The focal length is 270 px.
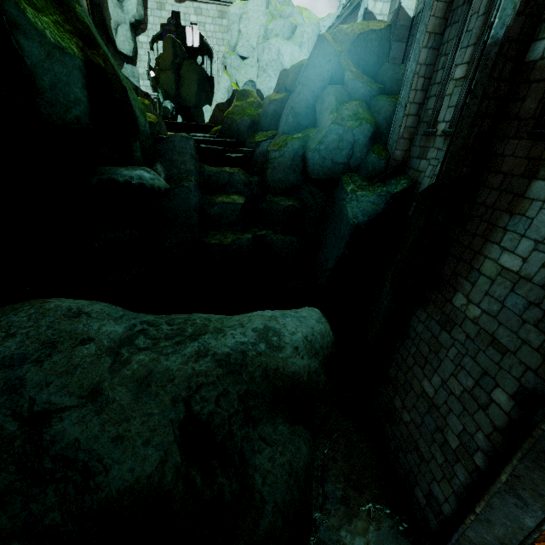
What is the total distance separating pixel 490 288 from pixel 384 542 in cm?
631

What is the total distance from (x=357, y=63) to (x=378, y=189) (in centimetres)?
514

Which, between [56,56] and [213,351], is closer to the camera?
[213,351]

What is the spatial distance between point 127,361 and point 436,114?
32.4 ft

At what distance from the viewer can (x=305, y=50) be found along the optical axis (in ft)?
55.7

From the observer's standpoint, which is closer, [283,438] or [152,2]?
[283,438]

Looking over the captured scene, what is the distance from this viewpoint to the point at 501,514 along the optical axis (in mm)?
4879

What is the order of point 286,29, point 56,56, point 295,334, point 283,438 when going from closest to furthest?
point 283,438 < point 295,334 < point 56,56 < point 286,29

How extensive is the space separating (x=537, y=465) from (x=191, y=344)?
5.83 meters

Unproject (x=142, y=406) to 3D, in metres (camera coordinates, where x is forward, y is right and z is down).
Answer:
(3.14, -1.50, 1.54)

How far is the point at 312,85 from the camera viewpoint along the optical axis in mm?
10109

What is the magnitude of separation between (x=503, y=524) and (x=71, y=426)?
7201 millimetres

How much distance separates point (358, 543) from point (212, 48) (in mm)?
29716

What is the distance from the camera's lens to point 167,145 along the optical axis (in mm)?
9039

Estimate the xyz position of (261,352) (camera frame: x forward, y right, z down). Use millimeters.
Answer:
(4062, -159, 1187)

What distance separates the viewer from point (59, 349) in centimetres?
357

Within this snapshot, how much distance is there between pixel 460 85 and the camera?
7.01 metres

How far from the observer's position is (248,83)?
18.3 meters

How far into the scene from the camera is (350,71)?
382 inches

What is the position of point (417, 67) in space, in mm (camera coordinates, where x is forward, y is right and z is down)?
(7938, 4229, -5966)

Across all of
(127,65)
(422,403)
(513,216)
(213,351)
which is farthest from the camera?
(127,65)

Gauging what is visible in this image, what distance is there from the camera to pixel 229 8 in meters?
17.4

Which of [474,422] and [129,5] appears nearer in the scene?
[474,422]
